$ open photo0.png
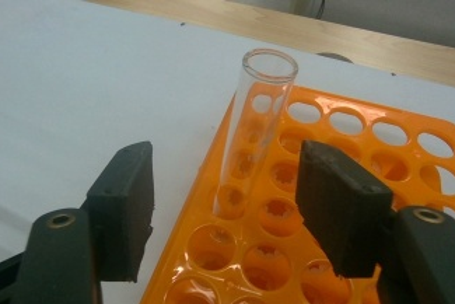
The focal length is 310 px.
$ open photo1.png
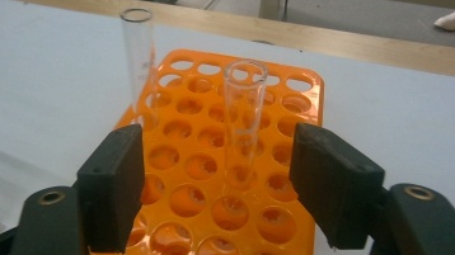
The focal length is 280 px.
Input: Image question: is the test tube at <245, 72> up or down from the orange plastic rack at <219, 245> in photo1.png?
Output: Up.
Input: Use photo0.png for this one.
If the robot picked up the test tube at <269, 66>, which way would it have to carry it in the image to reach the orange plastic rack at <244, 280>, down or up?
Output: Down.
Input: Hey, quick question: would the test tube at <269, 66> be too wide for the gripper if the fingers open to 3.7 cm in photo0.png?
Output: No.
